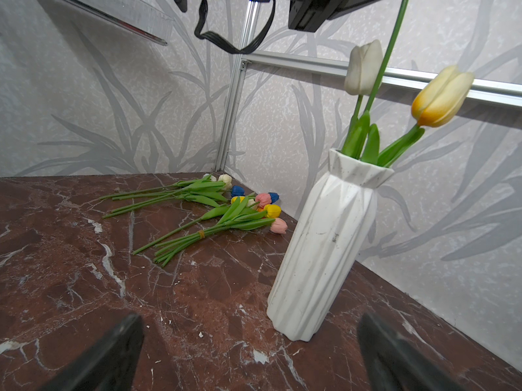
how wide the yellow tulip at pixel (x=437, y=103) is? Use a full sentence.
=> The width of the yellow tulip at pixel (x=437, y=103) is 3.4 centimetres.
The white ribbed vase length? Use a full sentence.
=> The length of the white ribbed vase is about 23.5 centimetres.
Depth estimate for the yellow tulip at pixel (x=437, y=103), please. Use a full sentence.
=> The depth at the yellow tulip at pixel (x=437, y=103) is 20.0 centimetres.
